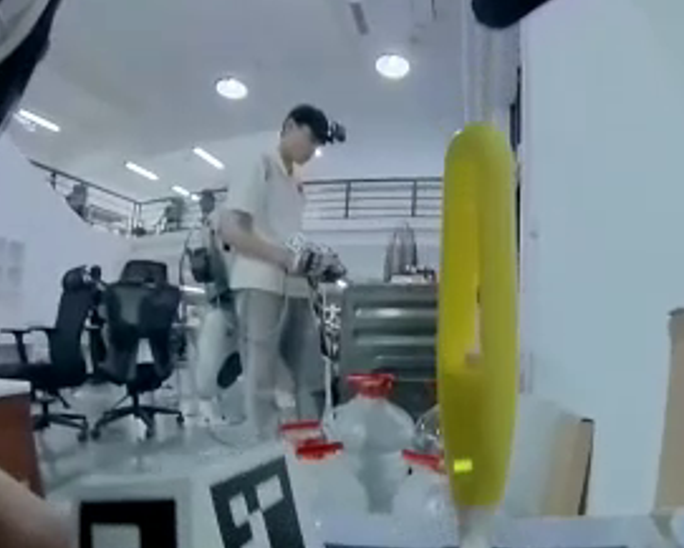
Q: What's the camera's distance to the spot at pixel [382, 208]? Answer in feet. Format: JSON
A: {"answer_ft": 22.2}
Q: Compute the depth difference, the spot at pixel [334, 87] minus the spot at pixel [629, 195]. Answer in feet. Format: JSON
A: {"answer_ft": 18.2}
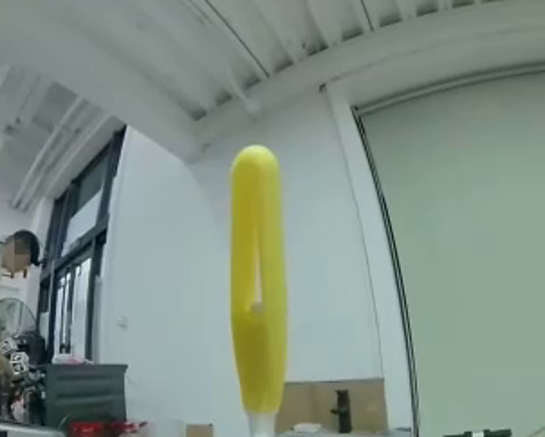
Q: What's the camera's distance to the spot at pixel [444, 358]? Answer in feet. Format: JSON
A: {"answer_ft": 3.2}
Q: Compute the depth difference, the spot at pixel [156, 82] minus the slim yellow plastic brush at [255, 271]. Answer in feet. Format: JSON
A: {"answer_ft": 6.0}
